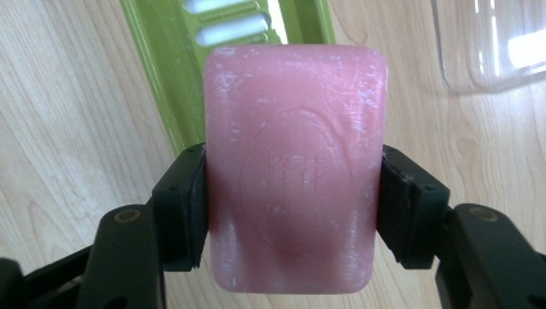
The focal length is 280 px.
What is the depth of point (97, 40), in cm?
15.7
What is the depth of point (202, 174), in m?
0.081
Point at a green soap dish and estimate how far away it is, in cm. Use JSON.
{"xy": [179, 27], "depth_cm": 14.9}
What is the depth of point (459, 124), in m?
0.191
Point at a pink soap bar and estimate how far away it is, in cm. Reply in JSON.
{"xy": [294, 95], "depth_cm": 7.3}
